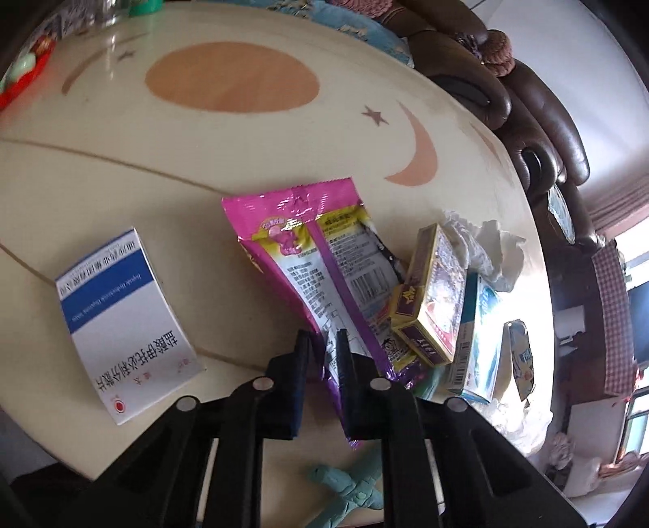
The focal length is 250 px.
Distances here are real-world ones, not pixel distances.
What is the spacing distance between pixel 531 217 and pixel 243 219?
2.007 feet

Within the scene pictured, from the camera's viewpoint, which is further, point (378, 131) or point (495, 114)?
point (495, 114)

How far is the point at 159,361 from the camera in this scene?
0.095 metres

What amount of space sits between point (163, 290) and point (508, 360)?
1.127 feet

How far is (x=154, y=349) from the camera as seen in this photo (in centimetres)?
9.5

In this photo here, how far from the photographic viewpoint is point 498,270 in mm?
202

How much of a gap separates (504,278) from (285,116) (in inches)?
10.66

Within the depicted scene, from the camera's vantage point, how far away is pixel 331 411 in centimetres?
13.9

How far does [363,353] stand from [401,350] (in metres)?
0.032

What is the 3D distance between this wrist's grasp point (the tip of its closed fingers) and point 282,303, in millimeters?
35

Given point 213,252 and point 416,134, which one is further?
point 416,134

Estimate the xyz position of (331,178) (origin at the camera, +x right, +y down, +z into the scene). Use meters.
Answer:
(0.008, -0.078, 0.195)

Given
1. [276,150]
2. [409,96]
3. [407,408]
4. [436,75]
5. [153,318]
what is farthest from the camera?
[436,75]

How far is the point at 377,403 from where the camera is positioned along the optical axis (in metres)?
0.071

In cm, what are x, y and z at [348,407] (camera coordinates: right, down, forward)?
(0.8, 4.3, 7.2)

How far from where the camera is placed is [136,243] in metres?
0.104

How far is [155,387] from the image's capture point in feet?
0.295

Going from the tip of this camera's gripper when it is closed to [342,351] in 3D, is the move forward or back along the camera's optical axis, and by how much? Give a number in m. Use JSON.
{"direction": "back", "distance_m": 0.027}

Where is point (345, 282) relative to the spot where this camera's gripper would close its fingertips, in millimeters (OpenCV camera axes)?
(14, -30, 14)

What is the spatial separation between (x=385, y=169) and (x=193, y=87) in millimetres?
216

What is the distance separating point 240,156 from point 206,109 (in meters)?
0.070

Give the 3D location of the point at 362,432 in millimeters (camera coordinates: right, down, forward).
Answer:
(12, 48, 65)

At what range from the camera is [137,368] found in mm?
89

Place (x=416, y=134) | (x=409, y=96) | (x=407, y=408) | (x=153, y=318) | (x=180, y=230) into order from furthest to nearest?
(x=409, y=96) > (x=416, y=134) > (x=180, y=230) > (x=153, y=318) > (x=407, y=408)

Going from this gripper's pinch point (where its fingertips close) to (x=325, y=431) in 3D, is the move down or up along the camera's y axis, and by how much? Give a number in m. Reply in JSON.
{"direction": "down", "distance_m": 0.063}

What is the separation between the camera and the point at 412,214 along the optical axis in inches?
8.69

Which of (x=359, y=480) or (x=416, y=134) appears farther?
(x=416, y=134)
